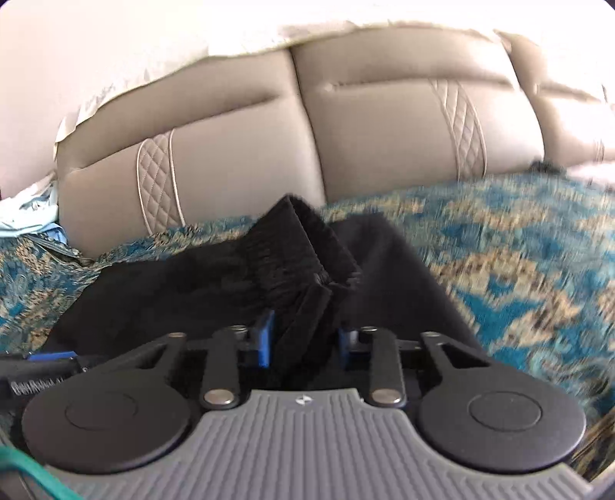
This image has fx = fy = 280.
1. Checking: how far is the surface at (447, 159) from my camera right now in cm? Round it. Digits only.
54
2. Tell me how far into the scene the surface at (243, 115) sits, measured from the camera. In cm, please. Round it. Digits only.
55
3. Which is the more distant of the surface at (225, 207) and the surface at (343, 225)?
surface at (225, 207)
